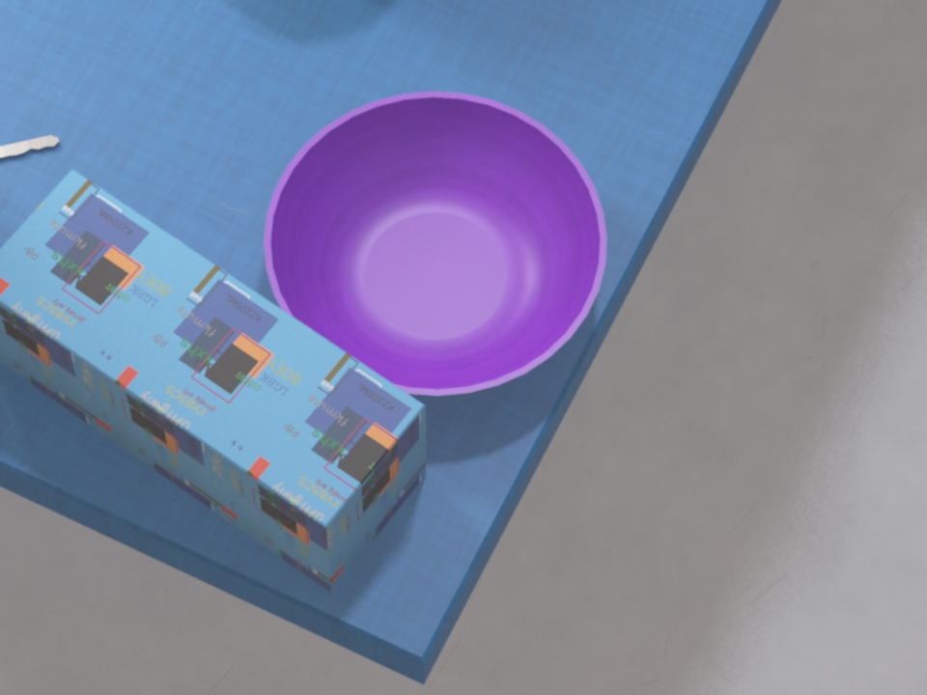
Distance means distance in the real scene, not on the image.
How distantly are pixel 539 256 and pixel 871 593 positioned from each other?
762 mm

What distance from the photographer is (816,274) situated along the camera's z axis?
222.3 cm

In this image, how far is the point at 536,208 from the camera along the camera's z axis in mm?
1431

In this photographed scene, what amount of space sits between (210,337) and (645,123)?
25.6 cm

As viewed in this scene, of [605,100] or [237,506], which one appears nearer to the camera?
[237,506]

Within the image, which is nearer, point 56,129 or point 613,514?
point 56,129

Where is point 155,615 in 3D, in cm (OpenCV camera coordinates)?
(-20.7, 18.0, 210.6)

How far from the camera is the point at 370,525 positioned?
1355mm

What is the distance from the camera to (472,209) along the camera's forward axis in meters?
1.441

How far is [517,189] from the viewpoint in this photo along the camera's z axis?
1.435m

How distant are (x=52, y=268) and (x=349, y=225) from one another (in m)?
0.154

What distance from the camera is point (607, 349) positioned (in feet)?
7.203

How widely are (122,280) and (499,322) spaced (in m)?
0.179

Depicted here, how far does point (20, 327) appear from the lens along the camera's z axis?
1.348 meters

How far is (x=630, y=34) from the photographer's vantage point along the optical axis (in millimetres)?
1488

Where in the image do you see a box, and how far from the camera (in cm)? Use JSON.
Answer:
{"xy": [207, 380], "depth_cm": 132.4}

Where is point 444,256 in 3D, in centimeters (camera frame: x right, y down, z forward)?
(-0.9, -4.2, 143.1)

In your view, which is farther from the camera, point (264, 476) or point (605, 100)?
point (605, 100)
